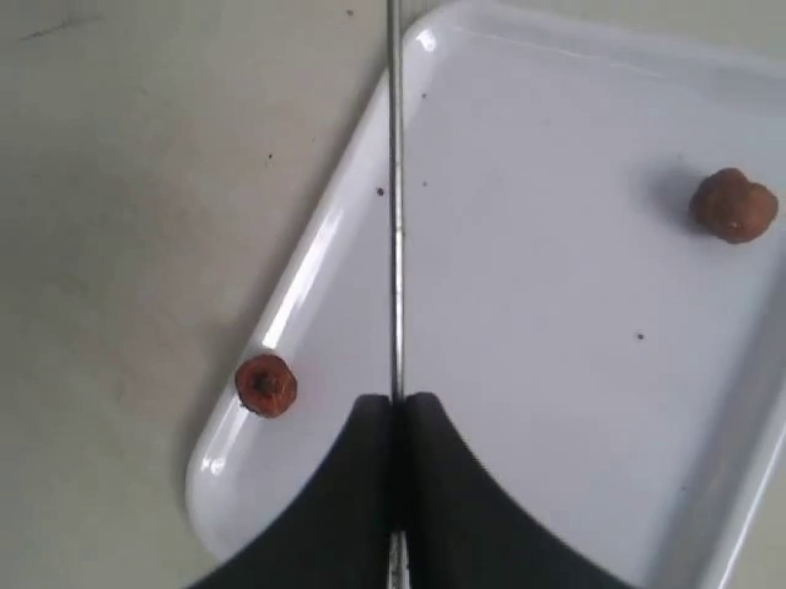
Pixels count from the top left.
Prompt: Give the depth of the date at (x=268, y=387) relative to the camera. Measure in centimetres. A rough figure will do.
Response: 25

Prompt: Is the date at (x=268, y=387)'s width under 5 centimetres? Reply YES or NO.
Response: YES

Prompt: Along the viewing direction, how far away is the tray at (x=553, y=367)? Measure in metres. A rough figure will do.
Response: 0.23

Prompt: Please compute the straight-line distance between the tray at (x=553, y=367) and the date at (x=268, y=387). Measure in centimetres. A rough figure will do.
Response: 11

